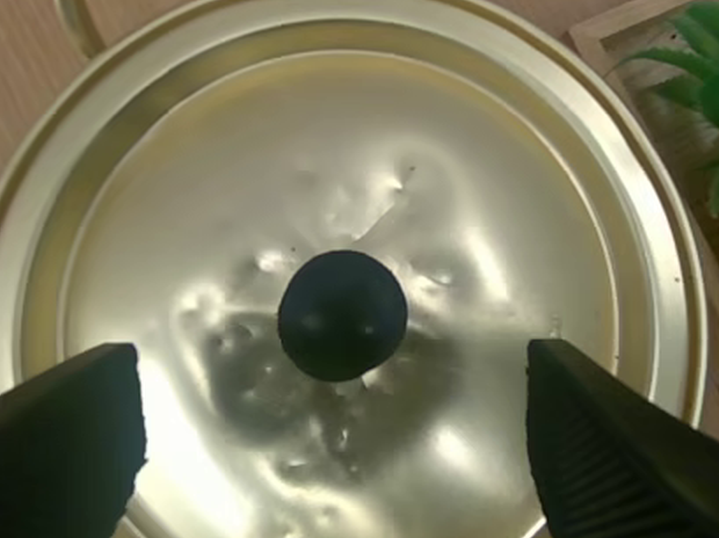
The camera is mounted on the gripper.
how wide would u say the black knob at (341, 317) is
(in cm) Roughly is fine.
3 cm.
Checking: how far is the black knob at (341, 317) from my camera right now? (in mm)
143 mm.
